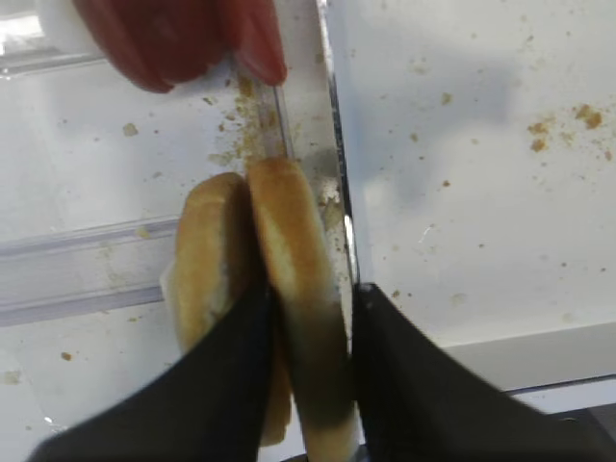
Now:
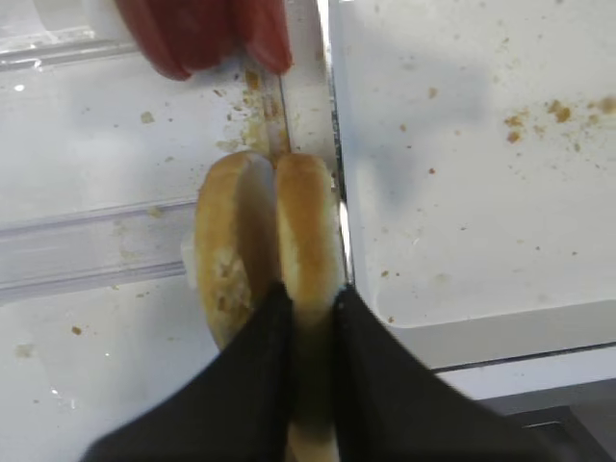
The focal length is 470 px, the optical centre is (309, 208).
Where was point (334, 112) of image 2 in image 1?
[337, 125]
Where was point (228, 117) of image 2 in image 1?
[220, 128]
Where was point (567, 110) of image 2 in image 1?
[598, 115]
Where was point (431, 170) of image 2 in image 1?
[445, 183]
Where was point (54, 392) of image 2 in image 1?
[47, 419]
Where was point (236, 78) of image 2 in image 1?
[227, 84]
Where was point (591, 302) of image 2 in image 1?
out of view
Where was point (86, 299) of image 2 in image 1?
[73, 324]
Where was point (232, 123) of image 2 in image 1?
[225, 134]
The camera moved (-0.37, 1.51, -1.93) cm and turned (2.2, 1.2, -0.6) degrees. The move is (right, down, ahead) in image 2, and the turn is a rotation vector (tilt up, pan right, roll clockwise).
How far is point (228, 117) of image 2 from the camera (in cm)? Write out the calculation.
Same point in image 1: (220, 128)
Lens distortion: small
Without the rotation = (220, 128) rotated by (-2.2, -1.2, 0.6) degrees = (211, 145)
Parallax in y = 145 − 117 = 28 px
Pixels from centre = 145 − 208 = -63 px
Depth = (focal length × move down − pixels from centre × move ahead) / parallax = (470 × 1.51 − (-63) × (-1.93)) / 28 = (709.7 − 121.59) / 28 = 588.11 / 28 = 21.0 cm
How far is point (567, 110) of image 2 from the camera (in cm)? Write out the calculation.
Same point in image 1: (598, 115)
Lens distortion: small
Without the rotation = (598, 115) rotated by (-2.2, -1.2, 0.6) degrees = (584, 138)
Parallax in y = 138 − 110 = 28 px
Pixels from centre = 138 − 208 = -70 px
Depth = (focal length × move down − pixels from centre × move ahead) / parallax = (470 × 1.51 − (-70) × (-1.93)) / 28 = (709.7 − 135.1) / 28 = 574.6 / 28 = 20.5 cm
